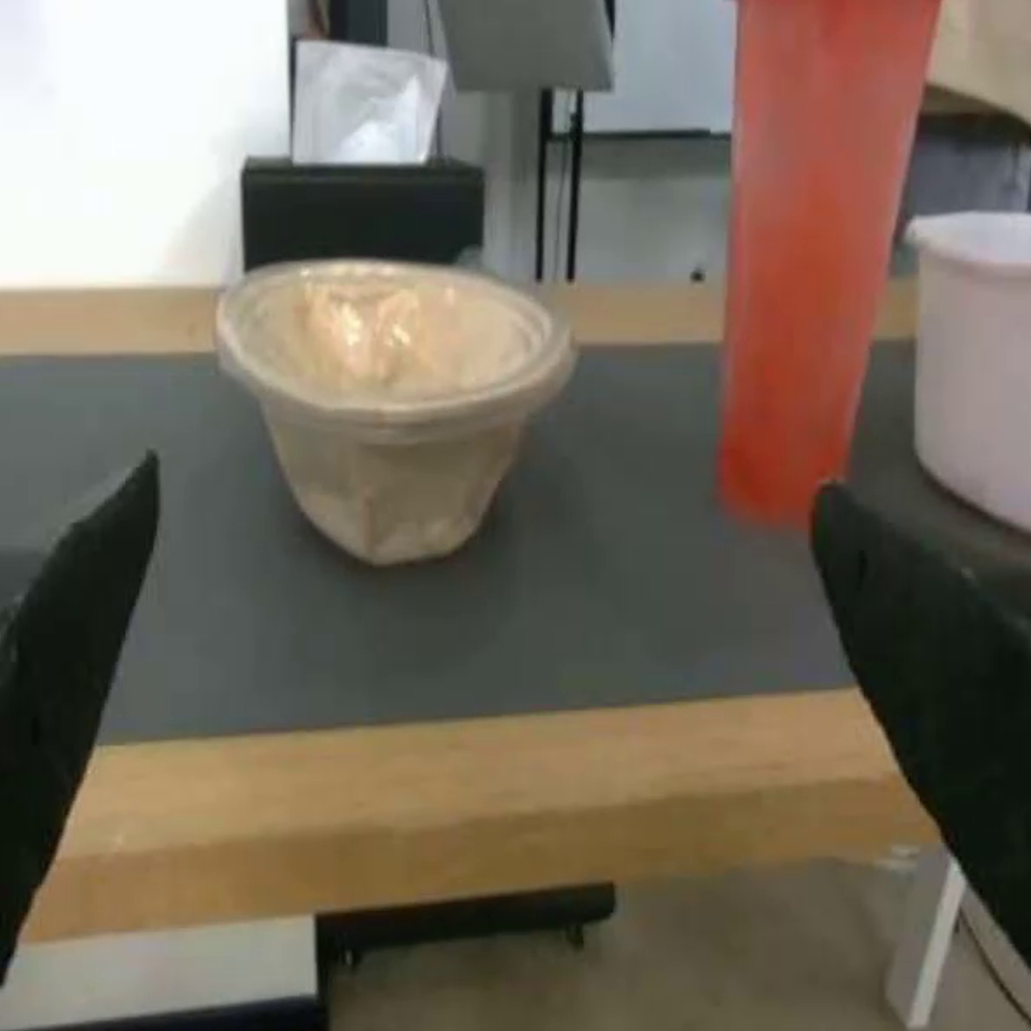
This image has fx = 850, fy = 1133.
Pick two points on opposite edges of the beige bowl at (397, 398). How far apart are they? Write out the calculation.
Physical span ≈ 14.5 cm
Opposite edges: (224, 294), (509, 466)
Span in pixels = √((509 − 224)² + (466 − 294)²) = 333 px
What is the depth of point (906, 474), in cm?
42.7
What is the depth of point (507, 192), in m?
2.786
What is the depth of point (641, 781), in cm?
24.5
